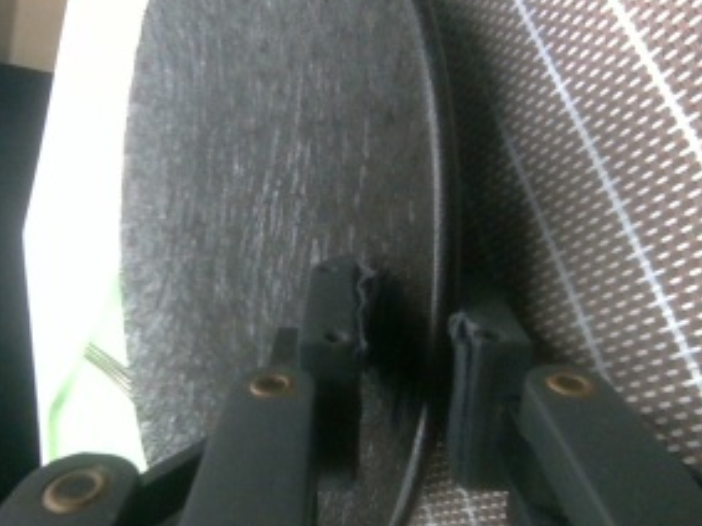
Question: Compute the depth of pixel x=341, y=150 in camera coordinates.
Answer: 10.3 cm

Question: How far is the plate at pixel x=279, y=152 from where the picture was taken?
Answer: 13.6 cm

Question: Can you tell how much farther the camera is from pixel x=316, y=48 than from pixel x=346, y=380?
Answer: 3.8 cm

